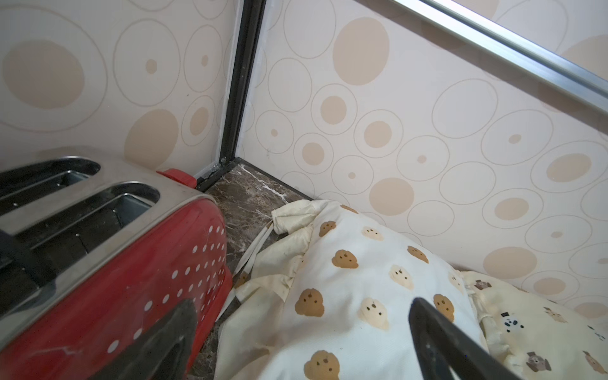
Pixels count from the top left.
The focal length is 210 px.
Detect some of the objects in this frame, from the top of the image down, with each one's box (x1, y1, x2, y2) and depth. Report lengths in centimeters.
- red toaster: [0, 147, 232, 380]; 12.4 cm
- white pillow: [249, 202, 484, 380]; 26.4 cm

